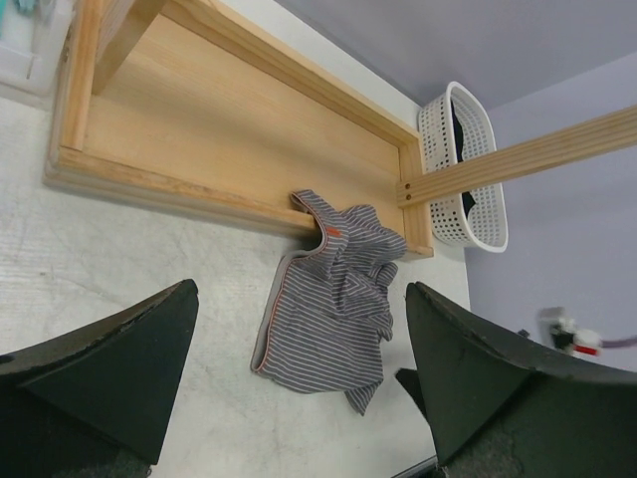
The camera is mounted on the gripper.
### Checking: how far is the spot at [529, 179] from the basket located at [435, 137]?
Roughly 11.0 inches in a straight line.

### Distance of the basket located at [435, 137] from camera < 40 inches? Answer yes or no.
Yes.

### What is the depth value of the spot at [541, 110]?
Roughly 35.3 inches.

### The spot at [455, 40] is less than 40 inches from camera, true? Answer yes or no.
Yes.

### Estimate how far from the lens the spot at [153, 124] is.
About 15.7 inches.

